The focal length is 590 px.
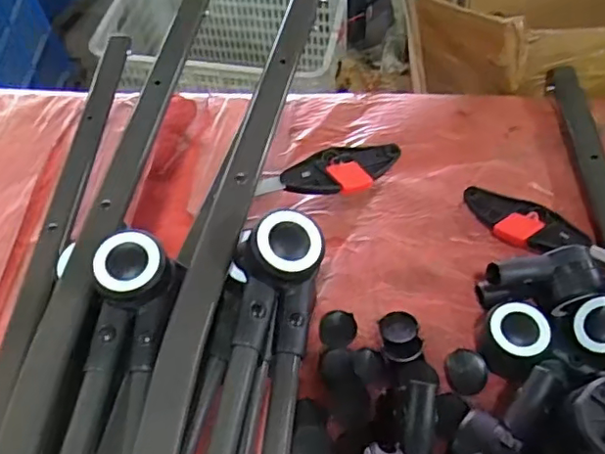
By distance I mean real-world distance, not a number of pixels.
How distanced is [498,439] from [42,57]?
1762mm

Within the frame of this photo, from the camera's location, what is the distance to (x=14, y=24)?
63.36 inches

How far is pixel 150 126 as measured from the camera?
0.53 m

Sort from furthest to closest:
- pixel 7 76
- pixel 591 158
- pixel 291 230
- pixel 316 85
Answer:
pixel 7 76, pixel 316 85, pixel 591 158, pixel 291 230

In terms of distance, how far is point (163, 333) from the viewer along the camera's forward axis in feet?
1.38

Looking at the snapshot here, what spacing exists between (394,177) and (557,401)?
0.29 meters

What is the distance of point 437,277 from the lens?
0.57 metres

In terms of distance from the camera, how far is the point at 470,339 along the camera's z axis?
532 mm

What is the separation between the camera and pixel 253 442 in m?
0.39

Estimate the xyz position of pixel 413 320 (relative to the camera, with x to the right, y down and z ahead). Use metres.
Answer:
(0.102, 0.086, 0.536)

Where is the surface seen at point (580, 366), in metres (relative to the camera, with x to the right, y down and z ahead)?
(0.235, 0.118, 0.496)

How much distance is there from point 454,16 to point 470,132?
13.9 centimetres

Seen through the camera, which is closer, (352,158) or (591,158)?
(352,158)

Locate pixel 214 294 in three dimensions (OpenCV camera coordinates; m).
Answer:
(-0.065, 0.050, 0.432)

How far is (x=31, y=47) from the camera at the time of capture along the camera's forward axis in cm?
170.7

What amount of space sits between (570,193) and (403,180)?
17.5 centimetres

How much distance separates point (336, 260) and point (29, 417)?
30.4 cm

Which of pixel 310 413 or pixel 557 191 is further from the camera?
pixel 557 191

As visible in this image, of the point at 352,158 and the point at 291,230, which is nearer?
the point at 291,230

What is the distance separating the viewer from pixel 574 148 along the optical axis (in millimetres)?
637

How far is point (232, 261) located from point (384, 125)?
30.7cm

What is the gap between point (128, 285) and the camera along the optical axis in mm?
423

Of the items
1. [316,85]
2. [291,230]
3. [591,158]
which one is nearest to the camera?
[291,230]
